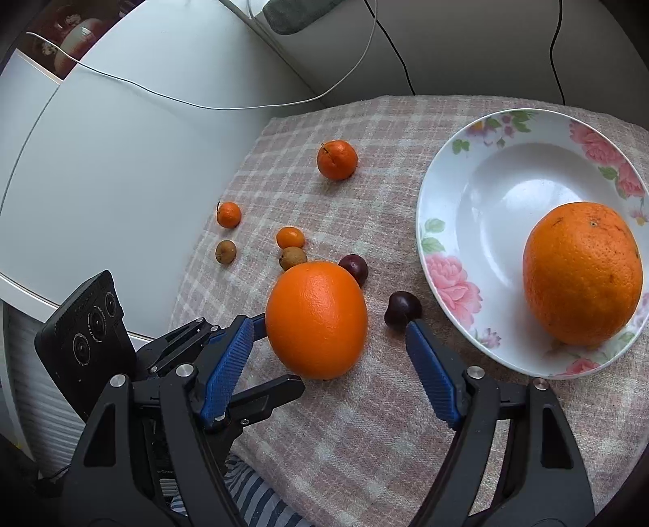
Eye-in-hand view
depth of the floral white plate seen at column 450, row 227
a. 141 millimetres
b. 88 millimetres
Answer: a. 141 millimetres
For the log: distance between the floral white plate seen at column 450, row 227 and the surface at column 266, row 81?
a. 178 millimetres
b. 110 millimetres
c. 468 millimetres
d. 289 millimetres
Answer: c. 468 millimetres
Estimate depth: the surface at column 224, row 294.
a. 176 millimetres
b. 465 millimetres
c. 754 millimetres
d. 286 millimetres
Answer: d. 286 millimetres
What distance is the surface at column 365, row 404 from the camera at?
a. 278 millimetres
b. 146 millimetres
c. 530 millimetres
d. 1010 millimetres
Answer: b. 146 millimetres
Find the depth of the surface at column 280, row 224.
a. 278 millimetres
b. 2367 millimetres
c. 1158 millimetres
d. 567 millimetres
Answer: a. 278 millimetres
Depth estimate for the surface at column 236, row 184, please.
a. 204 millimetres
b. 741 millimetres
c. 389 millimetres
d. 107 millimetres
Answer: c. 389 millimetres
Can you tell how far the surface at column 483, row 282 is from the camera?
a. 122 millimetres
b. 207 millimetres
Answer: a. 122 millimetres
The surface at column 266, row 81 or the surface at column 358, row 248, which one's closer?
a. the surface at column 266, row 81
b. the surface at column 358, row 248
Answer: b. the surface at column 358, row 248
